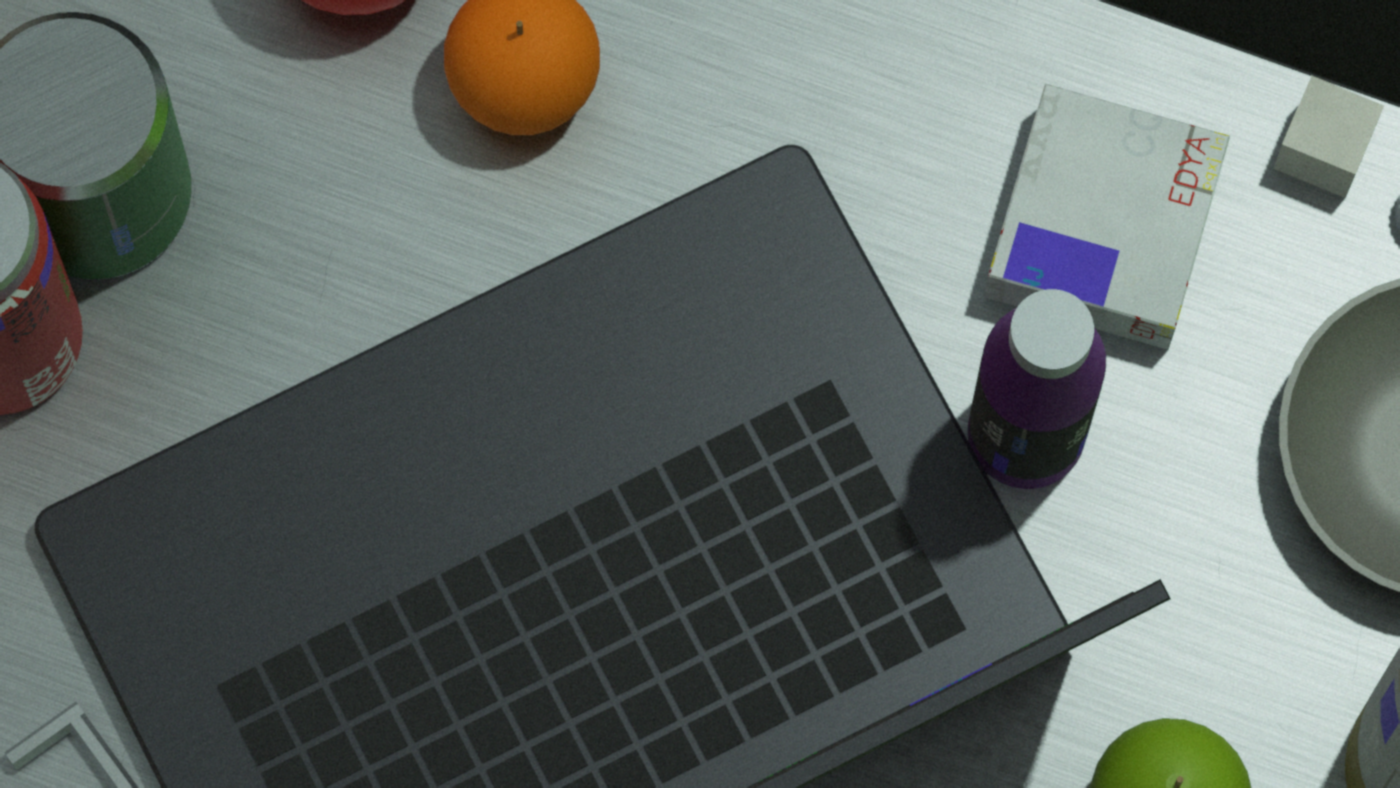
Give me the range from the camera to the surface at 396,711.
I'd estimate 2.01 m.
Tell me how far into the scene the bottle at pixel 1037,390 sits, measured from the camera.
Maybe 1.94 m.
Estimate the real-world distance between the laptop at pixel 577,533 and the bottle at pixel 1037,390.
approx 0.20 m
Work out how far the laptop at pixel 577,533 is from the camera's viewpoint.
2.03 m, roughly.
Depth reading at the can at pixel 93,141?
Estimated at 1.97 m.
